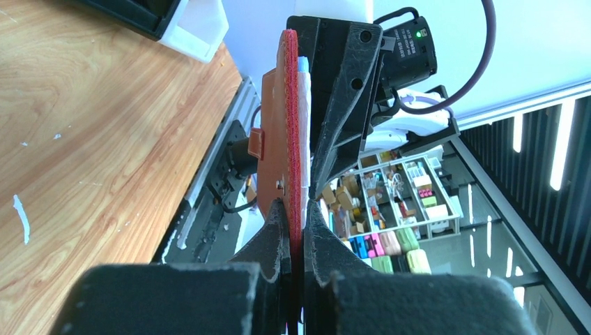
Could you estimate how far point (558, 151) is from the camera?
about 3075 mm

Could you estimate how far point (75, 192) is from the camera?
about 243 mm

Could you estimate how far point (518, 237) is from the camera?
about 4026 mm

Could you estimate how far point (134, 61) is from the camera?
about 352 mm

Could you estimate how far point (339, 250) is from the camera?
about 85 mm

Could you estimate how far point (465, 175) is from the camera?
about 4838 mm

